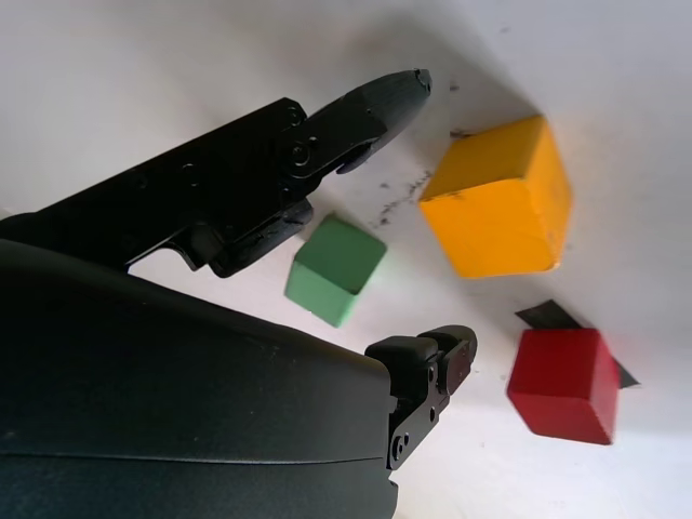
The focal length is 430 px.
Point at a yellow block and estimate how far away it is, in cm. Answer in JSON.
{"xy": [497, 197], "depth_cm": 16.2}
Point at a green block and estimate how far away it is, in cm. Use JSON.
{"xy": [336, 269], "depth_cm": 26.1}
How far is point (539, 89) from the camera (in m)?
0.176
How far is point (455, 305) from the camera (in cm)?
29.0
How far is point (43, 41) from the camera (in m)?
0.309
